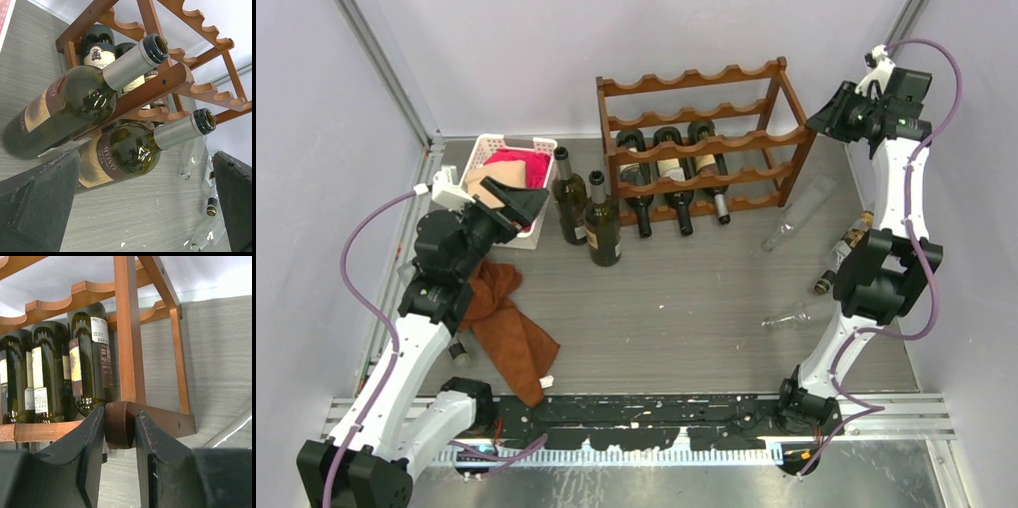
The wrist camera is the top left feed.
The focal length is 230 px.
The off-center distance of the rack at x=173, y=79 from the gripper centerline is 1.4 inches to the right.
Moving straight along its axis, the tool tip reaches the level of the rack at x=173, y=79 after 6.2 inches.
